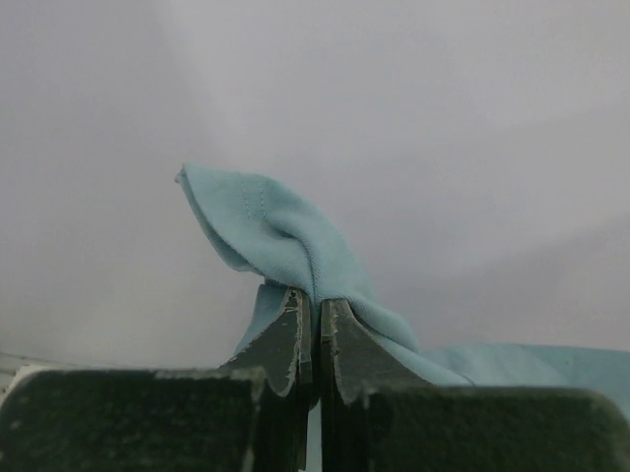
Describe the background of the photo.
The background is a plain, pale grey surface with soft shadows on it.

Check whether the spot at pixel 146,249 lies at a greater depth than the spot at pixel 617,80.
yes

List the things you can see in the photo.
A piece of light teal fabric and a dark two-fingered gripper are in view, against a pale surface.

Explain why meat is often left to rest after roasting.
Resting lets the juices settle back through the meat, so less is lost when it's carved.

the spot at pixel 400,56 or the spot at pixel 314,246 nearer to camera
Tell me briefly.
It's the spot at pixel 314,246.

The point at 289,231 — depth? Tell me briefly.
The depth is 14.6 cm.

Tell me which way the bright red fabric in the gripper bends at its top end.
The fabric is light teal rather than bright red, and its top end flops over to the left.

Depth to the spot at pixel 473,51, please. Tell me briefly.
The depth is 38.2 cm.

